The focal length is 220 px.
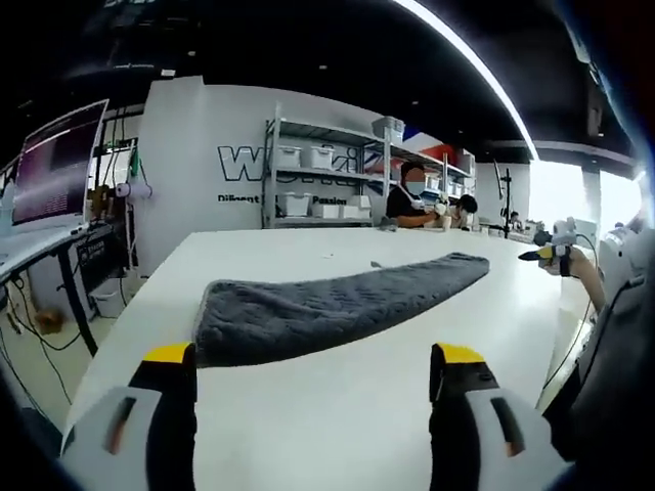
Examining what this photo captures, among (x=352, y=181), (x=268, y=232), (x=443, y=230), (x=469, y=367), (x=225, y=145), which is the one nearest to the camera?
(x=469, y=367)

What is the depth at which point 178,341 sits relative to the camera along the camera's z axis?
0.197 meters

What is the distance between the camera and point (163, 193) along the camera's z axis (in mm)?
2016

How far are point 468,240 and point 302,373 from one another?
128.4 centimetres

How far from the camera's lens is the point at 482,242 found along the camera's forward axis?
105.1 centimetres

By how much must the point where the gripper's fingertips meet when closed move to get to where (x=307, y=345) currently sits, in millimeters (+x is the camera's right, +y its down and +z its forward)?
(-11, 53, 87)

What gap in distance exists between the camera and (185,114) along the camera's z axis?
1.900 metres

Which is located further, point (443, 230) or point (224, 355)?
point (443, 230)

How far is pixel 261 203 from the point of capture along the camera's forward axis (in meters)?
2.704

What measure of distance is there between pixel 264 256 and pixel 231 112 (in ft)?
8.598

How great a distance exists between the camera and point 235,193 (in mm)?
2537

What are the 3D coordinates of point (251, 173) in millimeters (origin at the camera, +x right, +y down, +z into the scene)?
(-894, -951, 2566)

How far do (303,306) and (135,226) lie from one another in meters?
2.738

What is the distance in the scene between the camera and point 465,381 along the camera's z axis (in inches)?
2.39

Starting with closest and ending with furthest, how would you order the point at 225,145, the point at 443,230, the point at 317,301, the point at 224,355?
the point at 224,355, the point at 317,301, the point at 443,230, the point at 225,145

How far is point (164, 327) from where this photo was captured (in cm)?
21.6

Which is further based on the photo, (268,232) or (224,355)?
(268,232)

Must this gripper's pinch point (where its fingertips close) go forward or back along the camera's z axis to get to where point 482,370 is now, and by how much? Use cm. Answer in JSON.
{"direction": "back", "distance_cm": 6.0}

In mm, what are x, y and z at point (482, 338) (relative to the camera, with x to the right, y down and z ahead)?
(221, 124, 214)

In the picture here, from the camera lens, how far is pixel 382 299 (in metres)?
0.312

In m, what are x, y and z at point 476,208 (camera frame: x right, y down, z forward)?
(1.817, -0.458, 2.013)

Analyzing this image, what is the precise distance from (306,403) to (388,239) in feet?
2.915

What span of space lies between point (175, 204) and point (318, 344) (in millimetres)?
2670

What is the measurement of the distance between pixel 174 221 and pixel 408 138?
169.63 inches

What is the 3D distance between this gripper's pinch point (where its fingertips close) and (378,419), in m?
0.098

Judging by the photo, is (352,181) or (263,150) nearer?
(263,150)

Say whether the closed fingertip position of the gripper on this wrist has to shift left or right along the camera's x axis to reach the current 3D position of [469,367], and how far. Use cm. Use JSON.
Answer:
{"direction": "right", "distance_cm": 7.0}
